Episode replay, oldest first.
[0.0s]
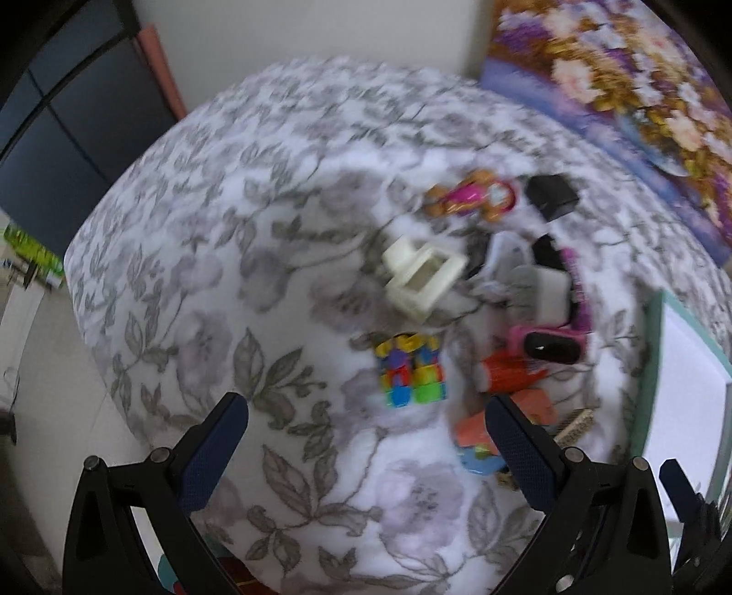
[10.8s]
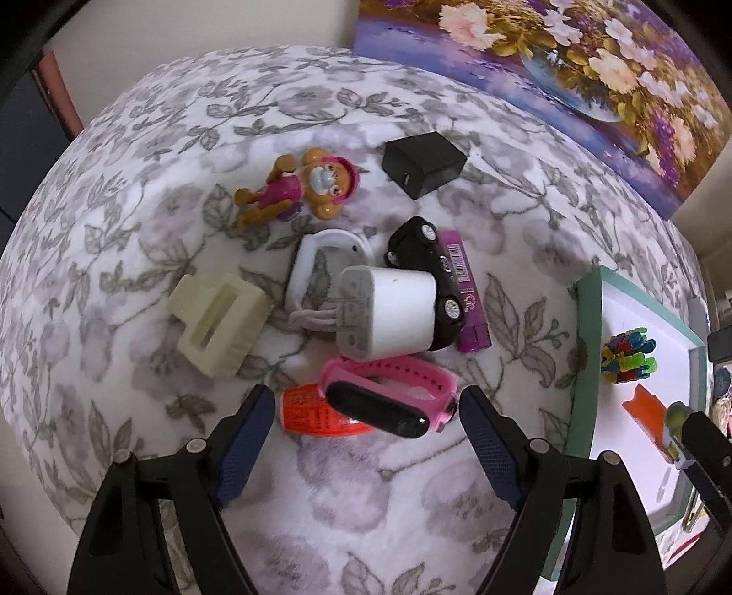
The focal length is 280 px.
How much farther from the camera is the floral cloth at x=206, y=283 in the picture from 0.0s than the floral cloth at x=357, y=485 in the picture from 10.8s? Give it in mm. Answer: 92mm.
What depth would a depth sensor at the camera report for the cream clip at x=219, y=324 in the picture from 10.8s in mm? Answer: 125mm.
